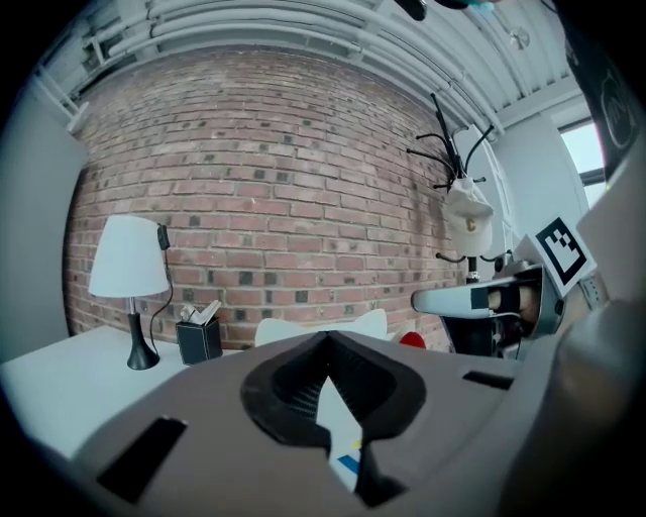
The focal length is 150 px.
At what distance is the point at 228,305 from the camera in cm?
42.4

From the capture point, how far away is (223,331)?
412mm

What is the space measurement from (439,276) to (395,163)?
652 millimetres

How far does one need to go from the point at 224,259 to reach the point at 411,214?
80.5 cm

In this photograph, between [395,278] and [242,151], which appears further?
[395,278]

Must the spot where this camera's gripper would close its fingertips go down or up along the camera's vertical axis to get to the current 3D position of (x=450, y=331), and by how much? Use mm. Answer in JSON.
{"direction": "down", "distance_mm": 29}

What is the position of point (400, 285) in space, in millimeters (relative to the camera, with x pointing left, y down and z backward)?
(-334, 122, -629)

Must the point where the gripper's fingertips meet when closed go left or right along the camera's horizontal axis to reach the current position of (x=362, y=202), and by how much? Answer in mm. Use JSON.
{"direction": "right", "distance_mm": 147}

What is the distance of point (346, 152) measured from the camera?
0.580 meters

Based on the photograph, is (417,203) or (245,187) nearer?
(245,187)

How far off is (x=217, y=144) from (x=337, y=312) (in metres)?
0.773

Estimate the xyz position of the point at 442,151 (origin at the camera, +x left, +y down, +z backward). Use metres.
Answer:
(-0.900, -0.810, -0.851)

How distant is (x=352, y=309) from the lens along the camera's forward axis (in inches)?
21.74

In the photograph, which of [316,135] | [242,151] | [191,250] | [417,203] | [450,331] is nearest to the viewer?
[450,331]

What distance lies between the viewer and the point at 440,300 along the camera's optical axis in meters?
0.122

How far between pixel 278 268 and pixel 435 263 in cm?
78.5

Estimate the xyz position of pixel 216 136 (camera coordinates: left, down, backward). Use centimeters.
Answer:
(41.4, -46.5, -41.9)

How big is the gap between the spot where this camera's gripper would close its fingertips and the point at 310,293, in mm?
406

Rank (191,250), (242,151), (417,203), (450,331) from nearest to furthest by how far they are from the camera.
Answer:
(450,331)
(191,250)
(242,151)
(417,203)

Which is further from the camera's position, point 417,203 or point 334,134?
point 417,203

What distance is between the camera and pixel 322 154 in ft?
1.788

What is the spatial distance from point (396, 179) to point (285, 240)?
0.604m

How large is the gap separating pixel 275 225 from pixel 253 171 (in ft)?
0.709

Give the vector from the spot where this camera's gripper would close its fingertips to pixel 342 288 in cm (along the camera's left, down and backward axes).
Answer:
(-5.7, 5.7, -43.4)

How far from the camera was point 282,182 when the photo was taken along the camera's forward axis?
0.494m

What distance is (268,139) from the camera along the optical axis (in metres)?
0.481

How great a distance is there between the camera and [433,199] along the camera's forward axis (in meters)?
0.746
